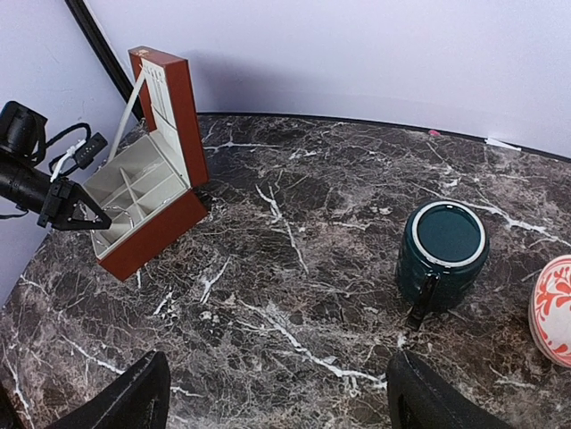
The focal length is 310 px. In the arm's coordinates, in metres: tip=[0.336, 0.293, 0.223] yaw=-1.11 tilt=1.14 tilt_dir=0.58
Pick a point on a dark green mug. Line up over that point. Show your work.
Dark green mug: pixel (444, 246)
Going straight down, the gripper lands at: (333, 405)
Gap right in the image ≈ 0.115 m
Gap up in the image ≈ 0.109 m
Image right, in the arm's axes = (cos(yaw), sin(yaw)) = (cos(-1.11), sin(-1.11)) = (0.445, -0.896)
Image up, in the arm's axes = (-sin(yaw), cos(yaw)) = (0.896, 0.445)
Move = gap right × image right + gap up × image up = 0.115 × (0.445, -0.896) + 0.109 × (0.896, 0.445) = (0.149, -0.055) m
Goal = tip + move = (0.336, 0.293) + (0.149, -0.055) = (0.485, 0.238) m
Distance to move = √(0.149² + (-0.055)²) = 0.159 m
Lined up already (within 0.02 m)? 0.159 ≥ 0.02, so no
